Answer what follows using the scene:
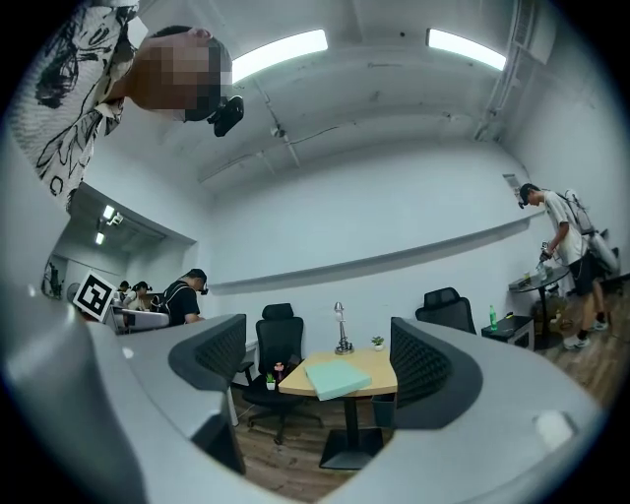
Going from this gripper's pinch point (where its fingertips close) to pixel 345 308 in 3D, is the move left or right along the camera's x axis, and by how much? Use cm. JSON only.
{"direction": "right", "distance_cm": 31.6}

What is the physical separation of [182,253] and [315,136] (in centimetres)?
270.3

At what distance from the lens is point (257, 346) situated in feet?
4.601

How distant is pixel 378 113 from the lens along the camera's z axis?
4.655 feet

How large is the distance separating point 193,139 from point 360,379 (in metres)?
3.054

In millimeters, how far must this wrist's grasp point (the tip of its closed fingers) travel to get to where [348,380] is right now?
664

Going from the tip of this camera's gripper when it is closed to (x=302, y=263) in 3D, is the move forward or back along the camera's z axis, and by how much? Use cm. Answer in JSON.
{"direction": "forward", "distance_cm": 146.1}

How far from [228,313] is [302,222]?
1587 mm

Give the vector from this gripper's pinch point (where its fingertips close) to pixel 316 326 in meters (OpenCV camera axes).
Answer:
(0.023, 0.790, 1.354)

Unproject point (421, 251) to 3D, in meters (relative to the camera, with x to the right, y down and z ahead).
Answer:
(1.154, 0.052, 1.405)

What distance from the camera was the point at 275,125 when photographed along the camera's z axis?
1386 millimetres

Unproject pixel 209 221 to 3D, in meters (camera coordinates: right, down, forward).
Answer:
(-1.794, -0.420, 2.199)

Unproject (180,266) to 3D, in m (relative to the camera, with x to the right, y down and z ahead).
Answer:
(-2.143, 0.313, 1.889)

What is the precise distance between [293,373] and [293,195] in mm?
1862

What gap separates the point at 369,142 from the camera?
181.6 centimetres

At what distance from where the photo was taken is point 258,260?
1.729 metres

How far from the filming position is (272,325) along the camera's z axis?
1.456 meters

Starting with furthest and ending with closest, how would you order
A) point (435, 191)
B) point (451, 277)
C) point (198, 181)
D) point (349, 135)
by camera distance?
point (198, 181)
point (349, 135)
point (435, 191)
point (451, 277)

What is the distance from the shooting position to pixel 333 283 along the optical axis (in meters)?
1.565

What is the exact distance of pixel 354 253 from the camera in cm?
145.4

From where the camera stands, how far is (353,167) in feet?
5.908

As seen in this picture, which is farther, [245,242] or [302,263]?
[245,242]

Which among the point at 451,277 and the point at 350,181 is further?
the point at 350,181

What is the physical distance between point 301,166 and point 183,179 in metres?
1.867

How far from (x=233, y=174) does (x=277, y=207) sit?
104.4 cm

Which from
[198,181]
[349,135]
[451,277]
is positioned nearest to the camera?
[451,277]
